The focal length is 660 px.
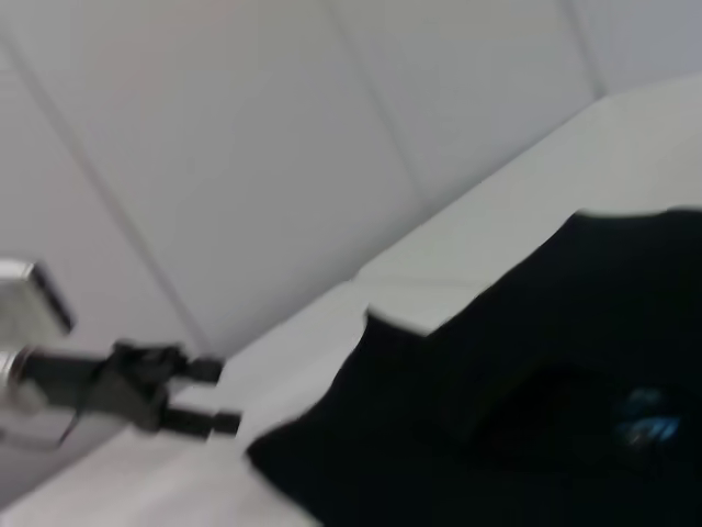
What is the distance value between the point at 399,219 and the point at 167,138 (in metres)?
0.34

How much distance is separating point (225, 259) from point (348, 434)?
404mm

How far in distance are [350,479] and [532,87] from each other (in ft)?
2.63

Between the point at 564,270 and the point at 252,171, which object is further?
the point at 252,171

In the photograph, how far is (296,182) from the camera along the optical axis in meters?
0.88

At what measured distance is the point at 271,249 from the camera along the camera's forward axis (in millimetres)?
873

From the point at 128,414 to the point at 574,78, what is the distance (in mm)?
919

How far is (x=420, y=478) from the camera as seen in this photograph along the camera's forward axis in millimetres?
416

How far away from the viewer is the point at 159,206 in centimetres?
80.1

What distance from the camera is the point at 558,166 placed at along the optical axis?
0.90 metres

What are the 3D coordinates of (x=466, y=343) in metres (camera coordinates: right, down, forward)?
(0.089, 0.064, 0.543)

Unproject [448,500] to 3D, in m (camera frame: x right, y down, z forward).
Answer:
(0.052, 0.136, 0.387)

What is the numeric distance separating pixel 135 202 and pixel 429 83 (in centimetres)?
45.2

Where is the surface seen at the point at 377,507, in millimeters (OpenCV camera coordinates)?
(12, 148, 408)

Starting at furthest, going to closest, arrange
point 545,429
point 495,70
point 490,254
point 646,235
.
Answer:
point 495,70 > point 490,254 > point 646,235 > point 545,429

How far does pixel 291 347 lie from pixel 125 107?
0.34m

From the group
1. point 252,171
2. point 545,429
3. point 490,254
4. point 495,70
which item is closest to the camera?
point 545,429

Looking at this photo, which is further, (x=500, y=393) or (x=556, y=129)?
(x=556, y=129)

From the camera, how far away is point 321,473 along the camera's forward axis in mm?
467

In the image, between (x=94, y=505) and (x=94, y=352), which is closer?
(x=94, y=505)

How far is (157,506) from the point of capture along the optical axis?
21.33 inches

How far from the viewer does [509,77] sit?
41.00 inches

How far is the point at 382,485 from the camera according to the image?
0.43 metres
